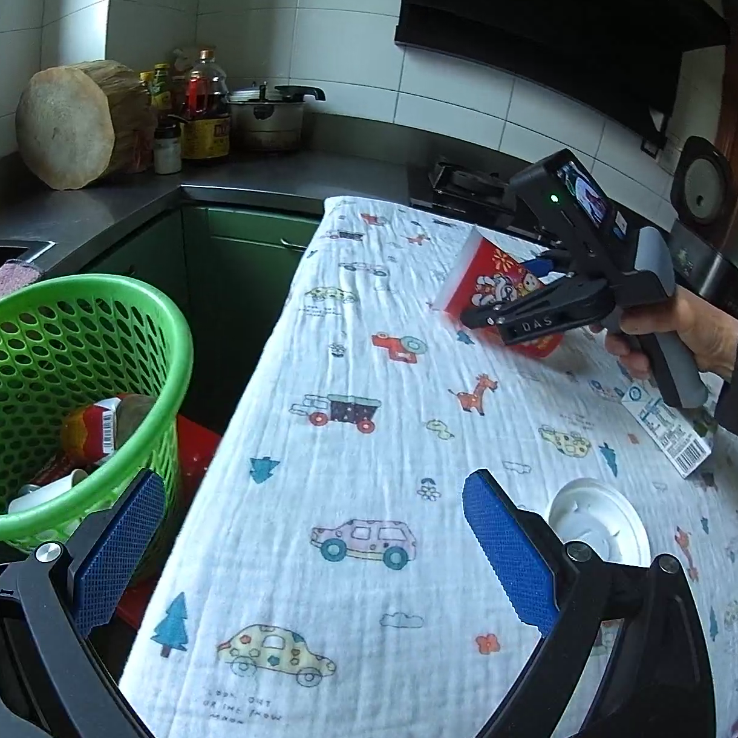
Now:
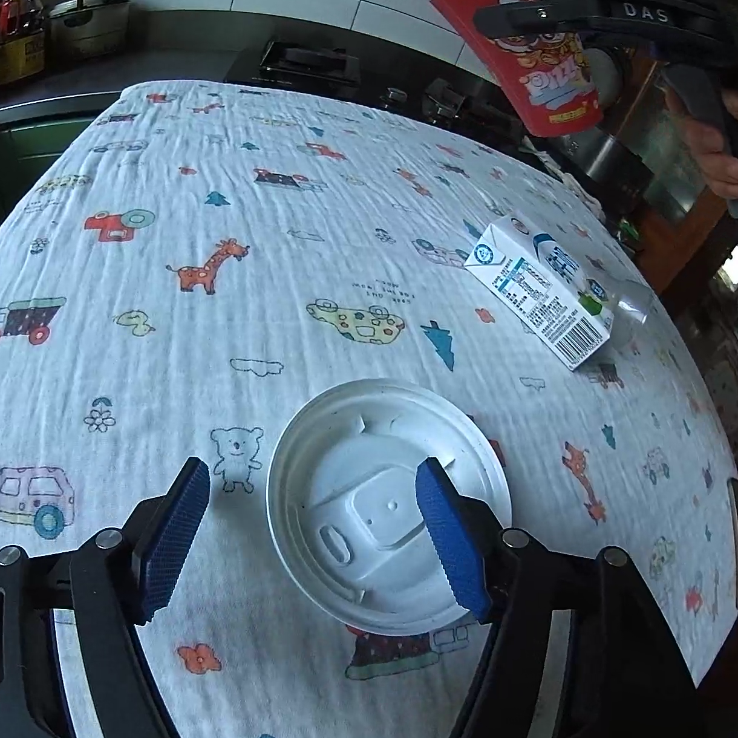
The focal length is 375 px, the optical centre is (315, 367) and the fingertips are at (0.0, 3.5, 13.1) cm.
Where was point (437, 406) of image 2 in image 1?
[614, 497]
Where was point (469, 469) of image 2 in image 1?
[628, 538]
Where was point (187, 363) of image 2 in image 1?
[478, 462]
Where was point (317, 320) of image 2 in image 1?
[544, 439]
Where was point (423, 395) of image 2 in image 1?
[608, 490]
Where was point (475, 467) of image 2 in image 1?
[632, 538]
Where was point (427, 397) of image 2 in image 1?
[611, 491]
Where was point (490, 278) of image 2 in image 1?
[637, 411]
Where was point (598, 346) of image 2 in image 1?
[703, 459]
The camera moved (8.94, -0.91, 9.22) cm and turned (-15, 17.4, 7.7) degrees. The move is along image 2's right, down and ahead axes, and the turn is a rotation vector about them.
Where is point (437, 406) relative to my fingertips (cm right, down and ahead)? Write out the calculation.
Same point in image 1: (614, 497)
Lens distortion: too large to triangulate
Estimated depth ≈ 15.0 cm
Right of the camera ≈ 5.1 cm
Down from the camera ≈ 1.6 cm
Offset = (right, down, depth) - fingertips = (5.1, 1.6, 15.0) - (0.0, 3.5, 13.1) = (5.1, -1.9, 1.9) cm
Is that point where the fingertips would close? no
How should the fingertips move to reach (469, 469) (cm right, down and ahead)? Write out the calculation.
Same point in image 1: (628, 538)
Lens distortion: too large to triangulate
Estimated depth ≈ 14.4 cm
Right of the camera ≈ 6.5 cm
Down from the camera ≈ 4.3 cm
Offset = (right, down, depth) - fingertips = (6.5, 4.3, 14.4) - (0.0, 3.5, 13.1) = (6.5, 0.8, 1.3) cm
Is that point where the fingertips would close? no
